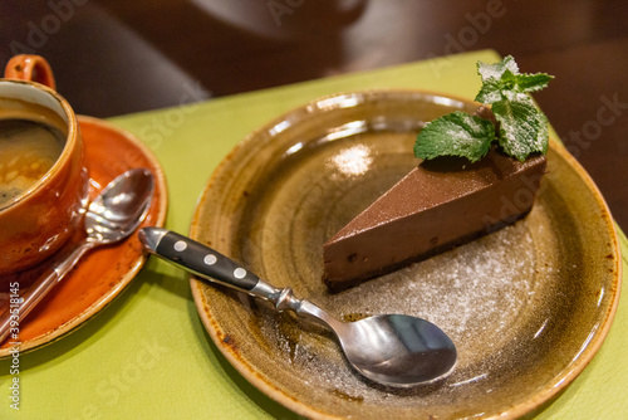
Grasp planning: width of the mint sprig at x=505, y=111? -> ~1.9 inches
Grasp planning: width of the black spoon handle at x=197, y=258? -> ~0.5 inches
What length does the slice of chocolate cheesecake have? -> ~4.2 inches
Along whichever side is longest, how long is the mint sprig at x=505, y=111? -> ~2.7 inches
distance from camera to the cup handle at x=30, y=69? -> ~12.4 inches
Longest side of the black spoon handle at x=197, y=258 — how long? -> ~2.1 inches
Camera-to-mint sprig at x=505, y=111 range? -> ~12.3 inches
